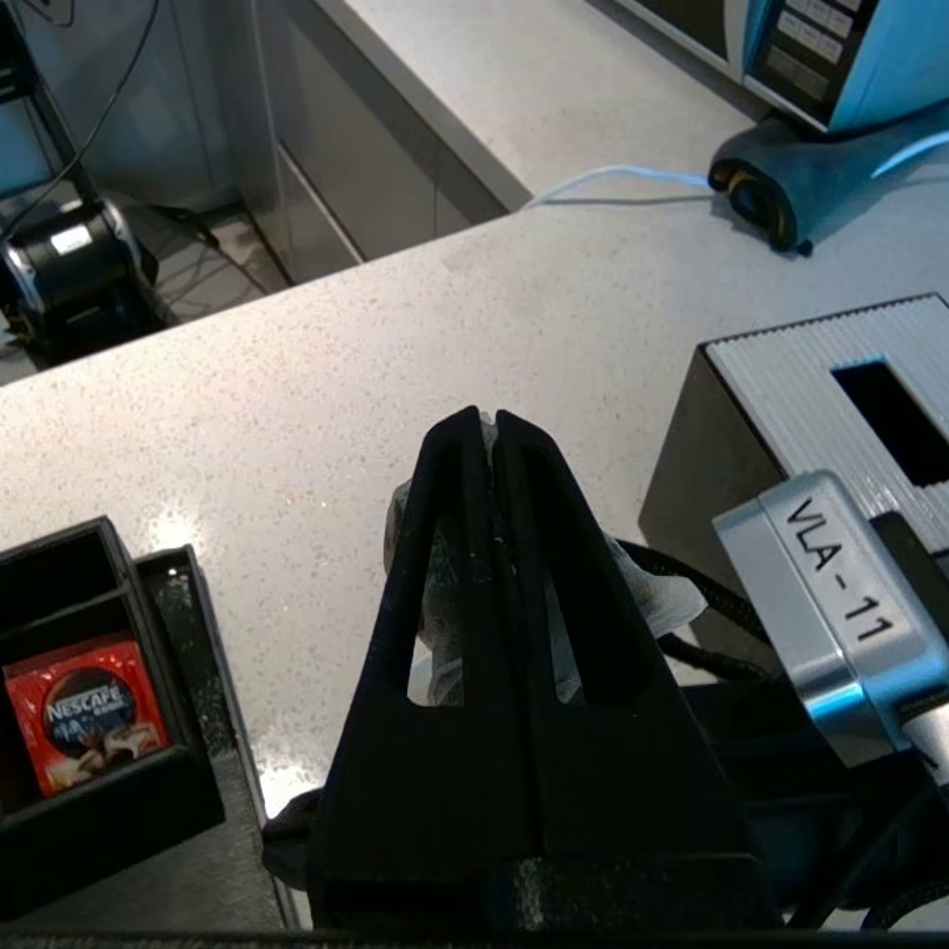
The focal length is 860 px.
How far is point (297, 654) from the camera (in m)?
0.47
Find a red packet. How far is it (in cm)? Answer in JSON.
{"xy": [81, 693], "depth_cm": 40.5}
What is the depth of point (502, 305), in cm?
62.5
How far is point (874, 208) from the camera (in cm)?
68.1
